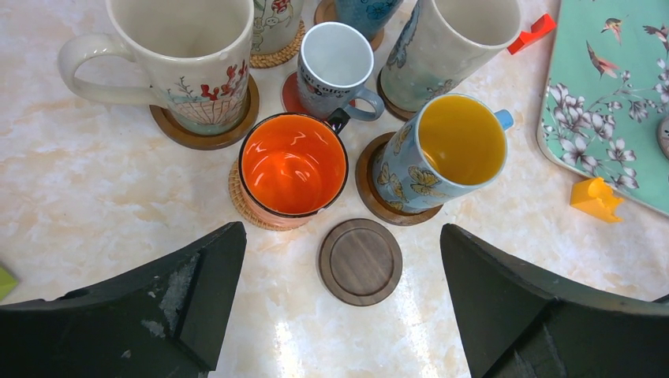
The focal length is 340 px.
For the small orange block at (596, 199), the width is 1.7 inches.
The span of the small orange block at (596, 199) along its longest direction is 2.4 inches.
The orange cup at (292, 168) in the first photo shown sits 14.0 inches from the camera.
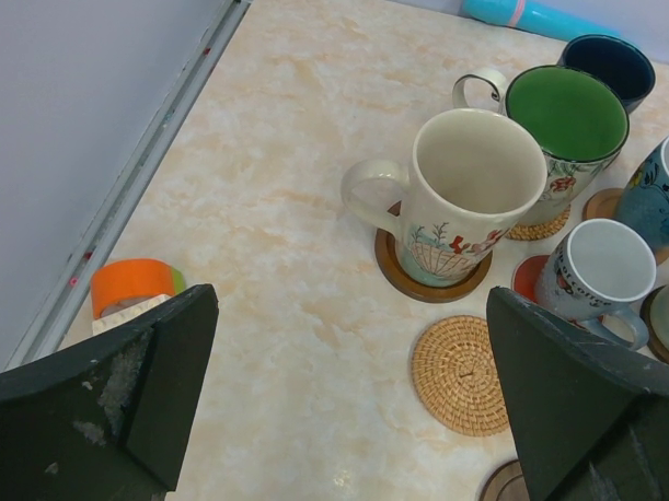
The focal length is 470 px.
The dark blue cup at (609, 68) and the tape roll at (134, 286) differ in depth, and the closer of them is the tape roll.
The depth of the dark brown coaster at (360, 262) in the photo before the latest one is 13.9 inches.
